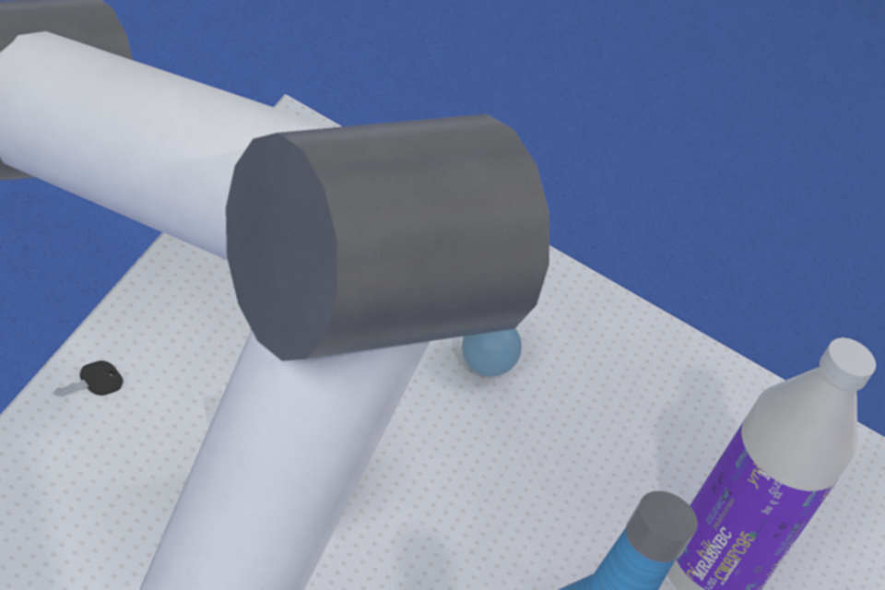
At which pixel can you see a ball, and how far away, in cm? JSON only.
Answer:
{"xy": [492, 351], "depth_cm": 162.5}

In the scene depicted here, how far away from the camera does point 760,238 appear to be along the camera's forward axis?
127.57 inches

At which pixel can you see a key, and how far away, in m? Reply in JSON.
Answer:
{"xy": [95, 380], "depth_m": 1.530}

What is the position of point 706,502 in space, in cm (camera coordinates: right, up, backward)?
(16.4, -12.9, -154.2)

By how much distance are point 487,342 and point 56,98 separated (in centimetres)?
59.5

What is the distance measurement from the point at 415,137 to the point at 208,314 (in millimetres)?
712

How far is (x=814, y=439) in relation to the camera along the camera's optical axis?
1474 mm

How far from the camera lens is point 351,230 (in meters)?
0.875

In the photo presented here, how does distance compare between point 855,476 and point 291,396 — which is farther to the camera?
point 855,476

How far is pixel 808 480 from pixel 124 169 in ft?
1.982

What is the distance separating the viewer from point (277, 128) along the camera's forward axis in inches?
37.94

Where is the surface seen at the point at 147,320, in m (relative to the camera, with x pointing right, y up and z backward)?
(-0.188, -0.016, -1.584)

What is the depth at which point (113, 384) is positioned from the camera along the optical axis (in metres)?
1.532

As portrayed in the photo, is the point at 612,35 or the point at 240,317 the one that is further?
the point at 612,35

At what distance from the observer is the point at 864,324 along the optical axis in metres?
3.190

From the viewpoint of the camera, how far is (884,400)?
309.9 cm

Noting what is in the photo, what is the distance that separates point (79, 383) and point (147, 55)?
1.601m

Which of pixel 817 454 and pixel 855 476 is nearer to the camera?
pixel 817 454

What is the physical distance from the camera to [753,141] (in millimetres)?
3382
